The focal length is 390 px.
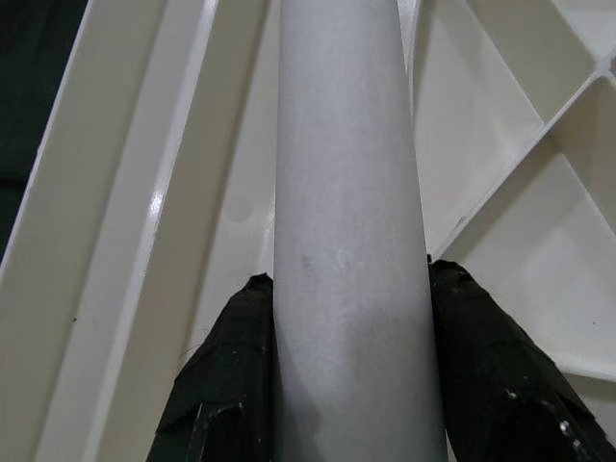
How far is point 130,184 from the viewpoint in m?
0.123

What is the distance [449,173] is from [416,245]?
4.9cm

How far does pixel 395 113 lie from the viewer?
88 millimetres

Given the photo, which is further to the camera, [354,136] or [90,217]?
[90,217]

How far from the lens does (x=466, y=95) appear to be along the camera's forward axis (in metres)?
0.128

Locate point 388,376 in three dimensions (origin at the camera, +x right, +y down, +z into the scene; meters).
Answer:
(0.015, 0.028, 0.071)

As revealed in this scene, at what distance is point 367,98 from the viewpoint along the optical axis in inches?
3.39

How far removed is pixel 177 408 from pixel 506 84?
5.17 inches

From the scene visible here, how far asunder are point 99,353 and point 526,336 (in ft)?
0.346

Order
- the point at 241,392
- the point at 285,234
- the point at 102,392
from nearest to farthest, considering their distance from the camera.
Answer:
the point at 241,392, the point at 285,234, the point at 102,392

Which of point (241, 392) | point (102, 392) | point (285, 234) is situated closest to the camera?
point (241, 392)

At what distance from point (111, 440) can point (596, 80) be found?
0.157 m

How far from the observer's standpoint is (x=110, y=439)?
105 millimetres

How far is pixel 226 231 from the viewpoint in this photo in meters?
0.126

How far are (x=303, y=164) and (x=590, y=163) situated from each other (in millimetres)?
84

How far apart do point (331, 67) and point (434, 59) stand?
0.205 ft

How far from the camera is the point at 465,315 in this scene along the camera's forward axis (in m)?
0.070

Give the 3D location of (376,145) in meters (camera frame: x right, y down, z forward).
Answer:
(0.015, -0.017, 0.083)

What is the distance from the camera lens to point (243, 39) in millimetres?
137

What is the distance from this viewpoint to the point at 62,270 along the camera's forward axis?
0.119 meters

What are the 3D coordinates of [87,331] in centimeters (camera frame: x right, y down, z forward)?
(-6.4, 3.1, 11.4)

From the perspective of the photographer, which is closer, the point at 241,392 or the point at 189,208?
the point at 241,392

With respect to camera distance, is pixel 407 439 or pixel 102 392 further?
pixel 102 392
